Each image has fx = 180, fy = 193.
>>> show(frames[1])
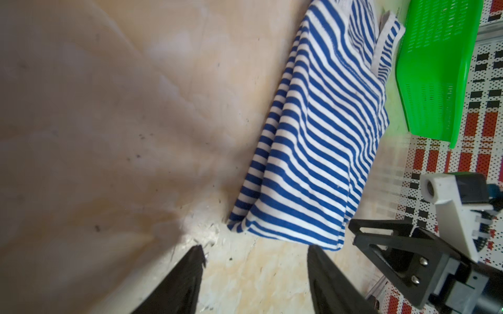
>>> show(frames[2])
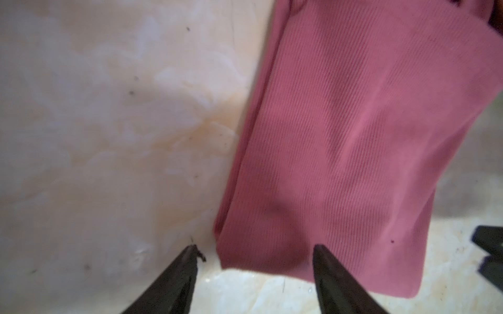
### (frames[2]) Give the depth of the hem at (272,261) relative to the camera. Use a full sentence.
The depth of the hem at (272,261) is 4.1 inches.

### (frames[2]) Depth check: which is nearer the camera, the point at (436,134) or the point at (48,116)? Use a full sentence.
Between the point at (436,134) and the point at (48,116), the one closer to the camera is the point at (48,116).

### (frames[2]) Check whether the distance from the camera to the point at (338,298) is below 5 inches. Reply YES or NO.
YES

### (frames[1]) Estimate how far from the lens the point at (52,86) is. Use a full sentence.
From the look of it, the point at (52,86) is 2.5 inches from the camera.

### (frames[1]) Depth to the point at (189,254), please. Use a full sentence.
From where the picture was taken, the point at (189,254) is about 3.3 inches away.

